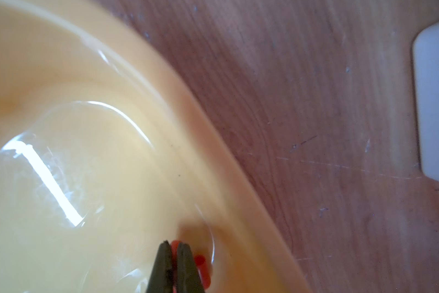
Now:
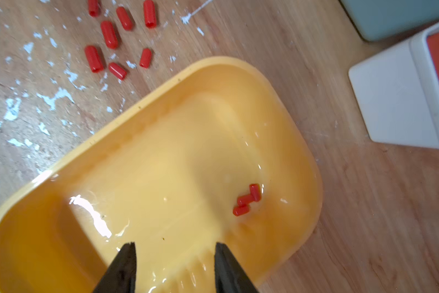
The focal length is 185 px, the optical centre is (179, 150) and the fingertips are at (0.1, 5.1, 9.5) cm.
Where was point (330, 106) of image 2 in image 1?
[364, 112]
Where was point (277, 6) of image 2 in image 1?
out of view
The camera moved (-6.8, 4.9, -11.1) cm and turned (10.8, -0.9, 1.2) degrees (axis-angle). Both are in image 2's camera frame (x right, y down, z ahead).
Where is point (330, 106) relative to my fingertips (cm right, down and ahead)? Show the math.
Same point in image 1: (364, 112)
Lens distortion: small
Corrected for the turn = (364, 112) rotated by (-10.8, 0.9, -1.2) degrees = (365, 143)
Shift in y = 143 - 106 = 37 px
Pixels from centre = 143 - 150 = -7 px
Depth = (focal length × move down - pixels from centre × move ahead) / shift = (185 × 4.9 - (-7) × (-11.1)) / 37 = (906.5 - 77.7) / 37 = 828.8 / 37 = 22.4 cm
Right of the camera ≈ 18.4 cm
Down from the camera ≈ -5.0 cm
Offset = (right, down, depth) - fingertips = (18.4, -5.0, 22.4) - (0.1, 5.1, 9.5) = (18.3, -10.1, 12.9) cm
Between the fingers? no
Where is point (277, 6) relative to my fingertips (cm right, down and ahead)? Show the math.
Same point in image 1: out of view, so can't triangulate
Depth ≈ 21.8 cm
Right of the camera ≈ 11.6 cm
Down from the camera ≈ -15.9 cm
Offset = (right, down, depth) - fingertips = (11.6, -15.9, 21.8) - (0.1, 5.1, 9.5) = (11.5, -21.0, 12.3) cm
Between the fingers? no
